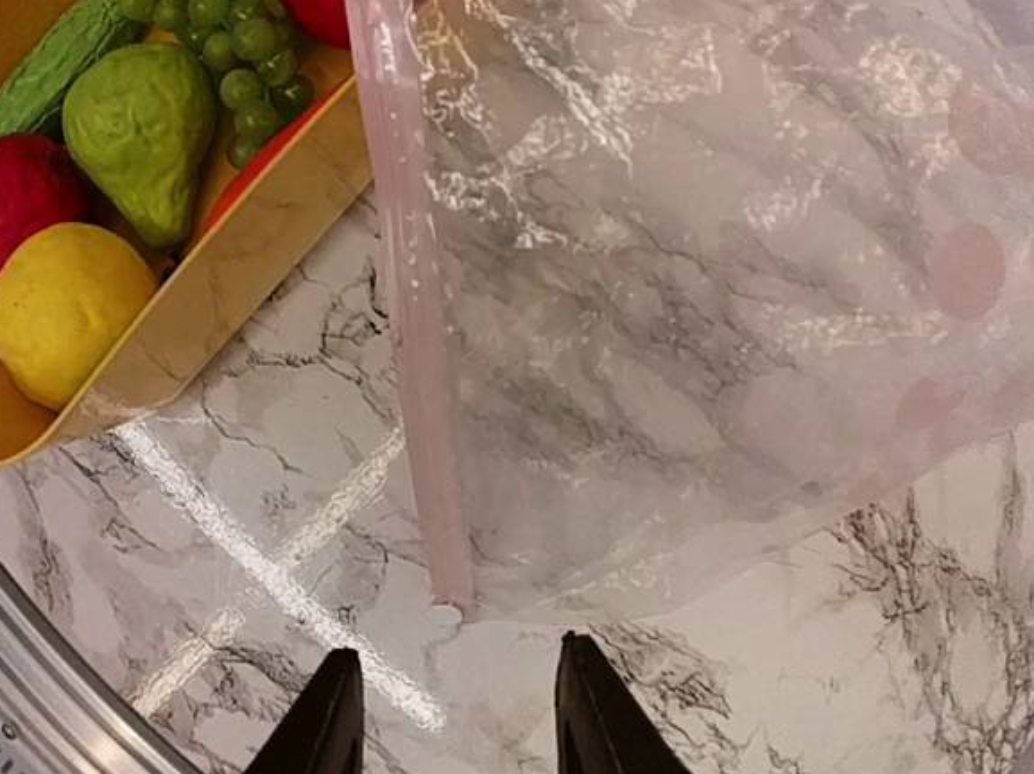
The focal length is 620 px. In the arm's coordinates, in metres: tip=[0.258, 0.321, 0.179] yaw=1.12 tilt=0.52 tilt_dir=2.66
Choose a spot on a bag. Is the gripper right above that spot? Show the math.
Bag: pixel (708, 203)
Going straight down, the gripper lands at: (442, 504)
Error right in the image ≈ 0.129 m
Error up in the image ≈ 0.137 m
Image right, in the arm's axes = (cos(yaw), sin(yaw)) = (cos(1.12), sin(1.12)) = (0.436, 0.900)
Image up, in the arm's axes = (-sin(yaw), cos(yaw)) = (-0.900, 0.436)
Move = error right × image right + error up × image up = 0.129 × (0.436, 0.900) + 0.137 × (-0.900, 0.436) = (-0.067, 0.176) m
Goal = tip + move = (0.258, 0.321) + (-0.067, 0.176) = (0.191, 0.497) m
Length of the move = √((-0.067)² + 0.176²) = 0.188 m
Lined up (within 0.02 m)? 0.188 ≥ 0.02, so no
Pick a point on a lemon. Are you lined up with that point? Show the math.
Lemon: pixel (72, 285)
Going straight down, the gripper lands at: (442, 504)
Error right in the image ≈ -0.133 m
Error up in the image ≈ 0.087 m
Image right, in the arm's axes = (cos(yaw), sin(yaw)) = (cos(1.12), sin(1.12)) = (0.436, 0.900)
Image up, in the arm's axes = (-sin(yaw), cos(yaw)) = (-0.900, 0.436)
Move = error right × image right + error up × image up = -0.133 × (0.436, 0.900) + 0.087 × (-0.900, 0.436) = (-0.136, -0.082) m
Goal = tip + move = (0.258, 0.321) + (-0.136, -0.082) = (0.122, 0.239) m
Length of the move = √((-0.136)² + (-0.082)²) = 0.159 m
Lined up (within 0.02 m)? 0.159 ≥ 0.02, so no
